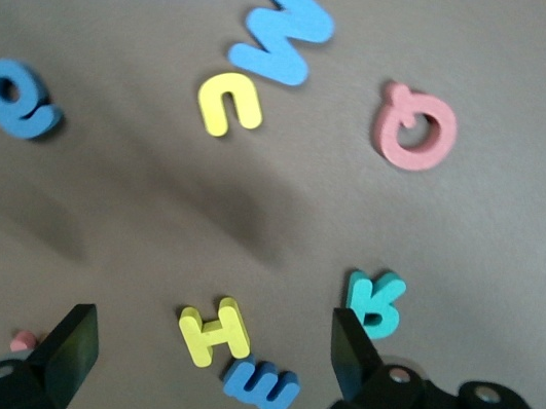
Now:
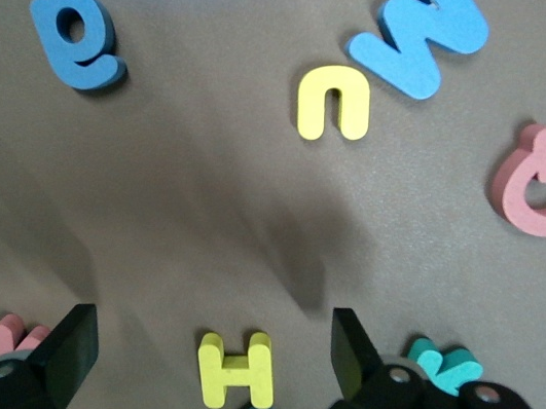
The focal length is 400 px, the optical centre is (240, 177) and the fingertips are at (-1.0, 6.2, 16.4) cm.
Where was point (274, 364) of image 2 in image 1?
[245, 319]
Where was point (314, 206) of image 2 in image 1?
[242, 185]
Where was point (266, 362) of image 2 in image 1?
[235, 319]
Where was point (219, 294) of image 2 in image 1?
[185, 274]
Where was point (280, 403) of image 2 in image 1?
[257, 350]
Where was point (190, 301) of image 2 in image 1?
[163, 285]
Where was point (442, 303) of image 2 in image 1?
[364, 240]
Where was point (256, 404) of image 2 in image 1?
[236, 355]
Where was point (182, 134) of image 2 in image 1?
[121, 153]
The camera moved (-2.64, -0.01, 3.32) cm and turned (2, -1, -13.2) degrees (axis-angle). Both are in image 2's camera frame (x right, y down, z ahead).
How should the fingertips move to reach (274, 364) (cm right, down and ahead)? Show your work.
In image 1: (245, 319)
Lens distortion: small
With the camera's turn undone = (245, 319) rotated by (-2, 1, 13.2) degrees = (217, 333)
Shift in x = 217 - 274 = -57 px
Pixels from centre = 217 - 240 = -23 px
Depth = (focal length * move right - pixels from centre * move ahead) / shift = (400 * (-2.64) - (-23) * 3.32) / (-57) = (-1056 - (-76.36)) / (-57) = -979.64 / (-57) = 17.2 cm
Right of the camera = (x - centre x) * depth / focal length = (274 - 240) * 17.2 / 400 = 1.5 cm
Down from the camera = (y - centre y) * depth / focal length = (364 - 177) * 17.2 / 400 = 8.0 cm
Offset = (right, down, depth) - fingertips = (1.5, 8.0, 17.2) - (-1.0, 6.2, 16.4) = (2.5, 1.8, 0.8) cm
Between the fingers? no
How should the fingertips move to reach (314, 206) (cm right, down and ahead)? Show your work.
In image 1: (242, 185)
Lens distortion: small
With the camera's turn undone = (242, 185) rotated by (-2, 1, 13.2) degrees = (245, 200)
Shift in x = 245 - 314 = -69 px
Pixels from centre = 245 - 240 = 5 px
Depth = (focal length * move right - pixels from centre * move ahead) / shift = (400 * (-2.64) - 5 * 3.32) / (-69) = (-1056 - 16.6) / (-69) = -1072.6 / (-69) = 15.5 cm
Right of the camera = (x - centre x) * depth / focal length = (314 - 240) * 15.5 / 400 = 2.9 cm
Down from the camera = (y - centre y) * depth / focal length = (206 - 177) * 15.5 / 400 = 1.1 cm
Offset = (right, down, depth) - fingertips = (2.9, 1.1, 15.5) - (-1.0, 6.2, 16.4) = (3.9, -5.1, -0.9) cm
Between the fingers? no
